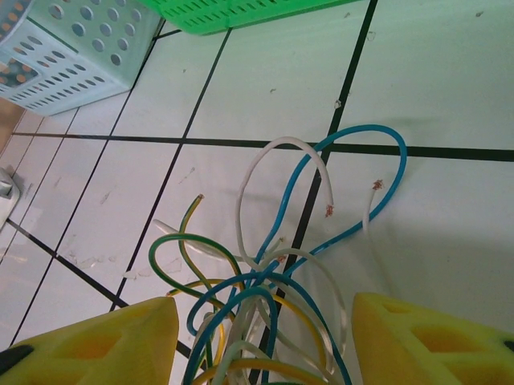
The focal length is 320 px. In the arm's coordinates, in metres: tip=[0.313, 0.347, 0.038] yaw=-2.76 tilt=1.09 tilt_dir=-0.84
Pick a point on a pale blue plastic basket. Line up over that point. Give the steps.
Pale blue plastic basket: pixel (80, 48)
Going straight down, the gripper lands at: (299, 321)
Gap right in the picture ≈ -0.131 m
Gap up in the picture ≈ 0.190 m
Picture right, in the arm's axes = (cos(yaw), sin(yaw)) = (cos(-2.76), sin(-2.76)) = (-0.928, -0.372)
Picture up, in the arm's axes = (-sin(yaw), cos(yaw)) = (0.372, -0.928)
Move = gap right × picture right + gap up × picture up = -0.131 × (-0.928, -0.372) + 0.190 × (0.372, -0.928) = (0.192, -0.128) m
Goal = tip + move = (0.313, 0.347) + (0.192, -0.128) = (0.505, 0.219) m
Length of the move = √(0.192² + (-0.128)²) = 0.231 m
Lined up to begin with (within 0.02 m)? 0.231 ≥ 0.02, so no
